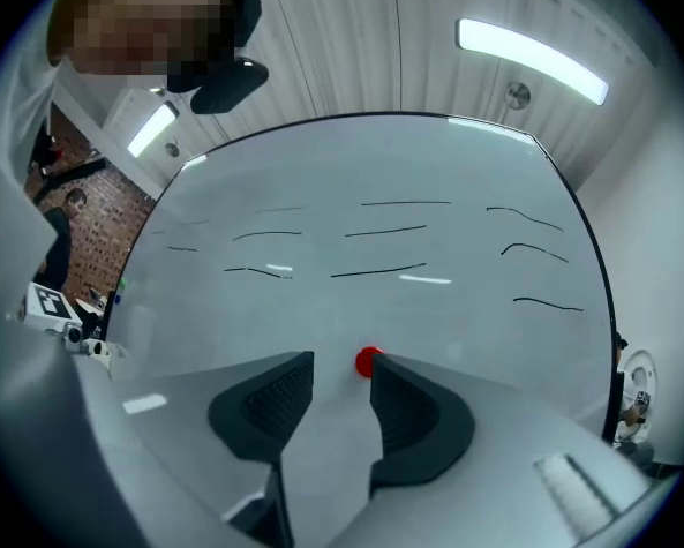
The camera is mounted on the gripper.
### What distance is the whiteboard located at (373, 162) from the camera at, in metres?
Estimated at 0.276 m.

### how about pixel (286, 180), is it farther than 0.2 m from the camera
Yes.

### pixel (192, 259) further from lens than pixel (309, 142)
No.

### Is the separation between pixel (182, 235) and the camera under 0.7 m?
Yes.

